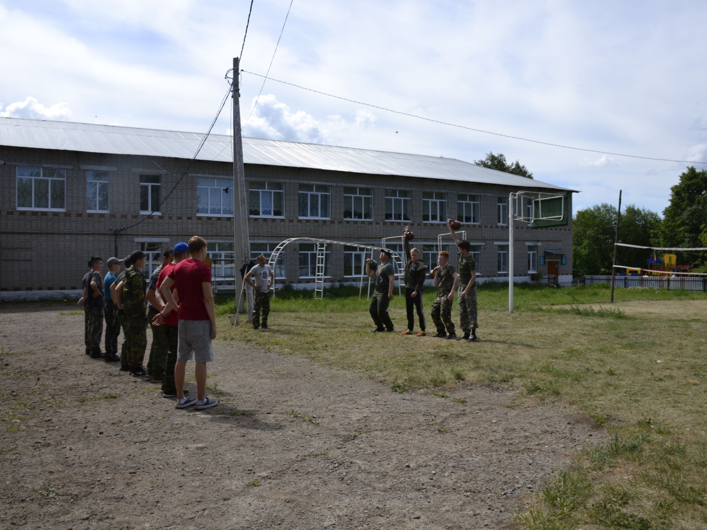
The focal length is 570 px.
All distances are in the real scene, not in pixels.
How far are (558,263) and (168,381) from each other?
3624 centimetres

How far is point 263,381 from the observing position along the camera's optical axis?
735cm

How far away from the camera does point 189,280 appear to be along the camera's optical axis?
578 centimetres

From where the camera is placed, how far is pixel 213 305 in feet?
19.0

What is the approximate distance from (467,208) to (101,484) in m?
33.3

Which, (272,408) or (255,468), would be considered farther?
(272,408)

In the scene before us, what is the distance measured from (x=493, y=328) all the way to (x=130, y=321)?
801 cm

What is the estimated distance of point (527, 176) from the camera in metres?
66.7

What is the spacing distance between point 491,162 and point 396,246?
35664 millimetres

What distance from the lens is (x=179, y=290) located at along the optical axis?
5827mm

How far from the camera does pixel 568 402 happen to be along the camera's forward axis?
5961 millimetres

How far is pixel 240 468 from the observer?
4168mm

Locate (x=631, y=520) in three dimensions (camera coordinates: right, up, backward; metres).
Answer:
(1.55, -1.43, -3.20)

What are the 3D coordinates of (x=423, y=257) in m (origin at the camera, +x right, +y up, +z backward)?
(4.09, 0.45, -33.11)

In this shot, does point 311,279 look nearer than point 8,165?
No

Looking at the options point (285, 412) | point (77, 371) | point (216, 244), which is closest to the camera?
point (285, 412)

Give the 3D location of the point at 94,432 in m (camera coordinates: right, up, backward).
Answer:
(-2.34, -1.52, -5.06)

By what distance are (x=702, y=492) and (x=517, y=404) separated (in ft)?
8.00

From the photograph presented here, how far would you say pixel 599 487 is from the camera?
3.71 meters

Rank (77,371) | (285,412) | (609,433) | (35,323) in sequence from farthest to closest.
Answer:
(35,323), (77,371), (285,412), (609,433)

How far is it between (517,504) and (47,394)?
550 centimetres

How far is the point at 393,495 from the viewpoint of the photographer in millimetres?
3695

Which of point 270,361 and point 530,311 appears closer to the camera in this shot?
point 270,361
